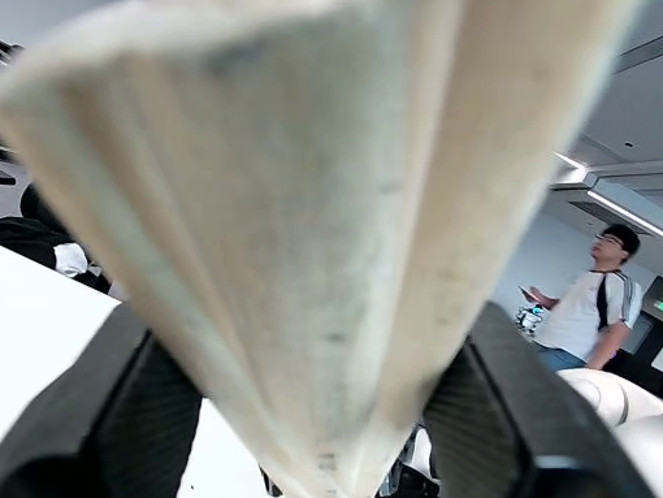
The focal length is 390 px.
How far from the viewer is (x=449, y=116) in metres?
0.04

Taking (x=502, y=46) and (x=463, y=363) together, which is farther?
(x=463, y=363)

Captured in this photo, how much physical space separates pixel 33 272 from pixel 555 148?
80.1cm

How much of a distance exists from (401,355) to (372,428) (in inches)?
1.01

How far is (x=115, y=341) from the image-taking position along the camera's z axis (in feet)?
0.20

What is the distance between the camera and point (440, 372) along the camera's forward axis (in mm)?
67

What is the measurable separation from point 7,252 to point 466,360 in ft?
2.73

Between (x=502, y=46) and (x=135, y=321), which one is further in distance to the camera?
(x=135, y=321)

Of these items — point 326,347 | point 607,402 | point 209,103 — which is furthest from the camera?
point 607,402

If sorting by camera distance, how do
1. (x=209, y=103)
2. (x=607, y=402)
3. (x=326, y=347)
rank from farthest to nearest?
(x=607, y=402), (x=326, y=347), (x=209, y=103)

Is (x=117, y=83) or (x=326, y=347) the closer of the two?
(x=117, y=83)

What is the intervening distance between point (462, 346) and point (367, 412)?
0.072 ft

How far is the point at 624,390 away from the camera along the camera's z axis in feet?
1.06

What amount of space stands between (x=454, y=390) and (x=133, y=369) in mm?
51

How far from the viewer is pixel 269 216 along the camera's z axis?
1.68 inches

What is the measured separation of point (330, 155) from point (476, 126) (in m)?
0.01

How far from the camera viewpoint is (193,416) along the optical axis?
7.2 centimetres

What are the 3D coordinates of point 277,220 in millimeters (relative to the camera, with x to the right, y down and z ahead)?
(-6, -3, 43)

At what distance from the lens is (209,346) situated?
60 mm

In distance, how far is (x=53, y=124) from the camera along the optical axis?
38 mm

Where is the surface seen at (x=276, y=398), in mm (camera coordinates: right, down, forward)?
(-10, 26, 67)

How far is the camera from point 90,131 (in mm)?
39

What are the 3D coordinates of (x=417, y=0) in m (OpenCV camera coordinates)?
(0.007, -0.021, 0.035)
